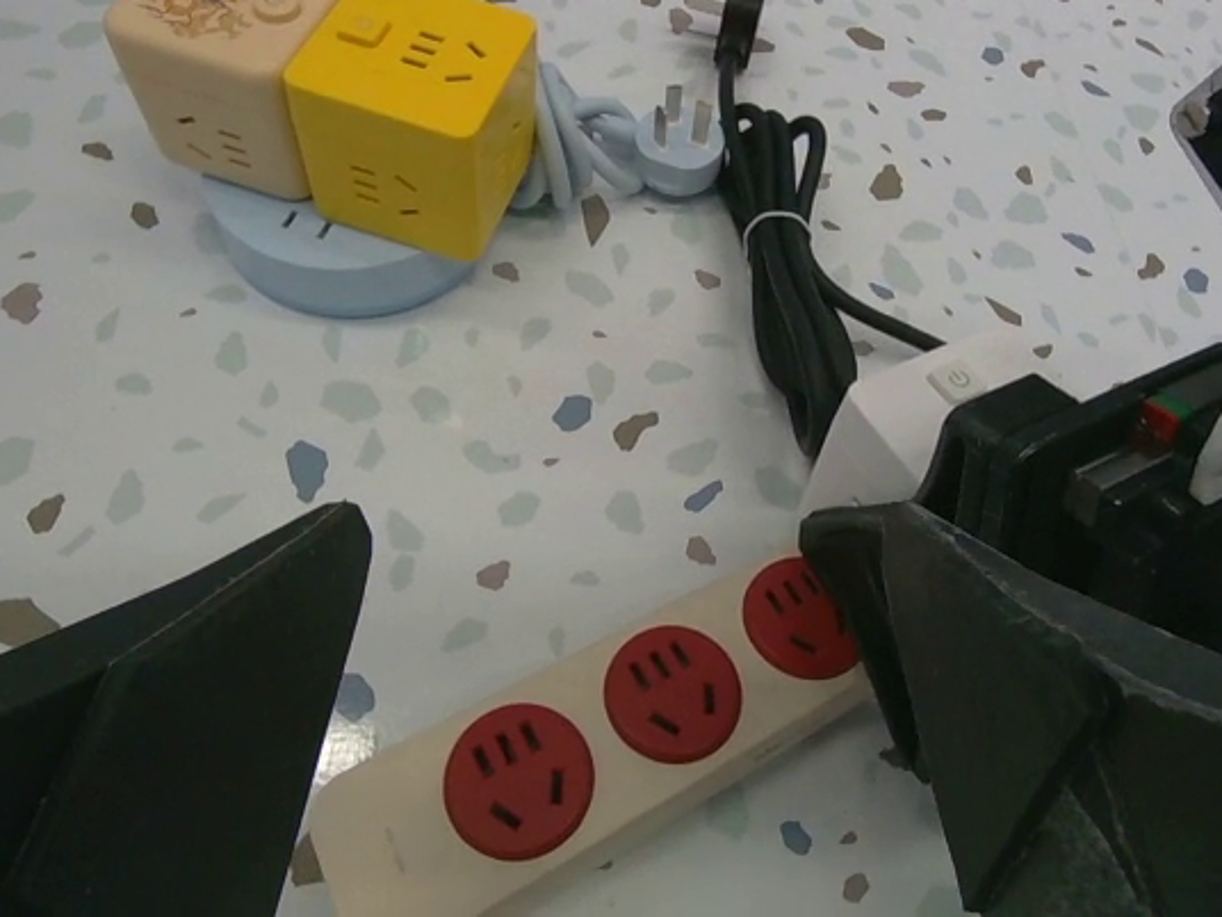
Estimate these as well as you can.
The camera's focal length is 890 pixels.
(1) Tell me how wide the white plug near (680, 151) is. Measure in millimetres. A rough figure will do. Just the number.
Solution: 37
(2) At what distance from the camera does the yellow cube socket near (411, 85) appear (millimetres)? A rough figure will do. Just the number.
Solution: 257
